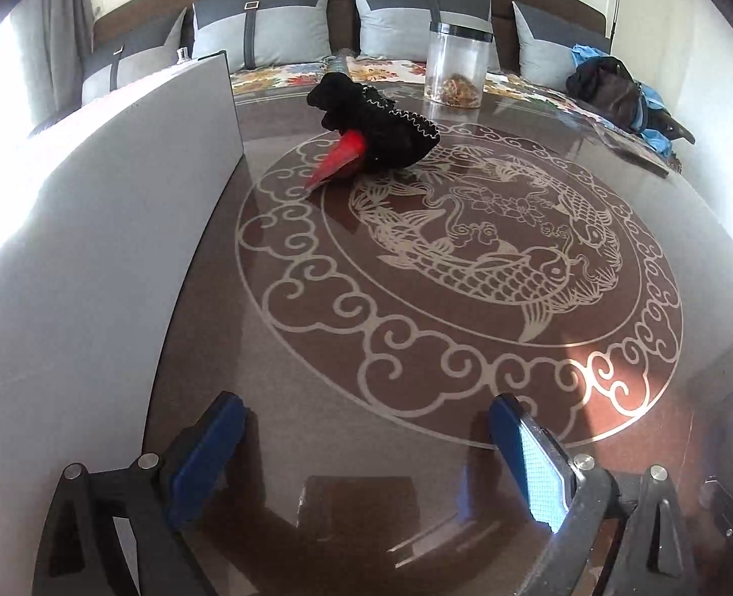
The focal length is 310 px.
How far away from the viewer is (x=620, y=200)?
232 mm

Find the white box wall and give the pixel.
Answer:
(95, 242)

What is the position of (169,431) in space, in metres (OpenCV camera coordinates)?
(-0.083, 0.056, 0.103)

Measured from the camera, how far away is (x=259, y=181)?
0.692ft

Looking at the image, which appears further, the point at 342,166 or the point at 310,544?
the point at 342,166

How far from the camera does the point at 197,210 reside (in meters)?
0.16

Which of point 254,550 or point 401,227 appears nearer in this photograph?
point 254,550

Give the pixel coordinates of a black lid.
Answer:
[461, 32]

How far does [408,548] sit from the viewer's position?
81mm

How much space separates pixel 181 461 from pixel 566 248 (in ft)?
0.75

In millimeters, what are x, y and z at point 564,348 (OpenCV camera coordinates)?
(99, 24, 131)

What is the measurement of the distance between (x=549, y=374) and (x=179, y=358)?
0.17 metres

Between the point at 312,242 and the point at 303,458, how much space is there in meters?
0.11

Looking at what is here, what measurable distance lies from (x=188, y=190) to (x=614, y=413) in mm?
256

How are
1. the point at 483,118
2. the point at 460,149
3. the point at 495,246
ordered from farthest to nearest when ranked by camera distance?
the point at 483,118
the point at 460,149
the point at 495,246

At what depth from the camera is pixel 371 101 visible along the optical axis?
0.618ft

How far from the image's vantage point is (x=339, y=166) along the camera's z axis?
0.19 metres

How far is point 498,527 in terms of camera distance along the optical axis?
0.276ft

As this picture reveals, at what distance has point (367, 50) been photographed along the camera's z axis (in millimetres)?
862

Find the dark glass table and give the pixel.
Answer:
(422, 373)
